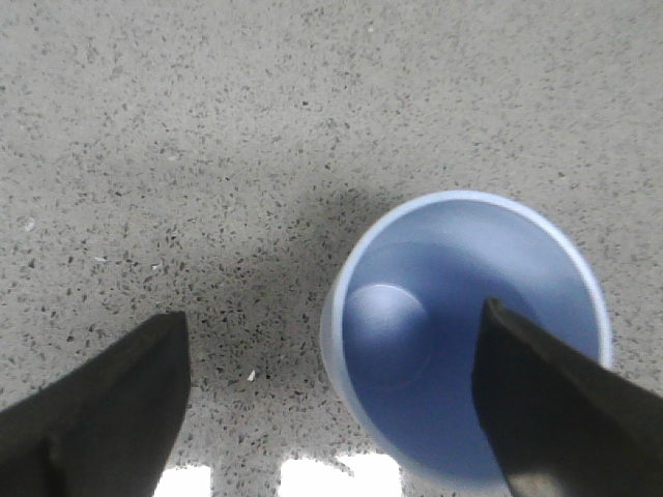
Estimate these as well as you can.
From the viewpoint of this photo, the spot at pixel (x=57, y=334) is 219 millimeters away.
From the viewpoint of this photo, the spot at pixel (x=586, y=45) is 299 millimeters away.
From the viewpoint of this photo, the spot at pixel (x=203, y=414) is 220 millimeters away.
From the viewpoint of this photo, the spot at pixel (x=202, y=251) is 237 millimeters away.
From the viewpoint of this photo, the spot at pixel (x=611, y=159) is 282 millimeters away.
